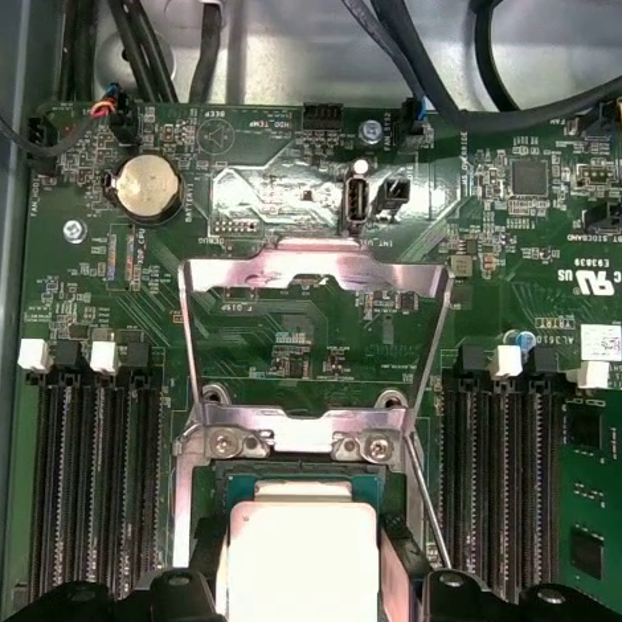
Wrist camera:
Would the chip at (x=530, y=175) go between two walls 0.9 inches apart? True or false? true
